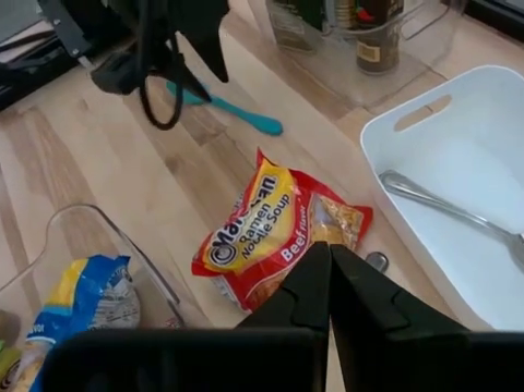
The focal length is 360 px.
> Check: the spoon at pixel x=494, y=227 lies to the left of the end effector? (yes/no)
No
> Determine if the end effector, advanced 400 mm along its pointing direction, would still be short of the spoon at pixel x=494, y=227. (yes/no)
No
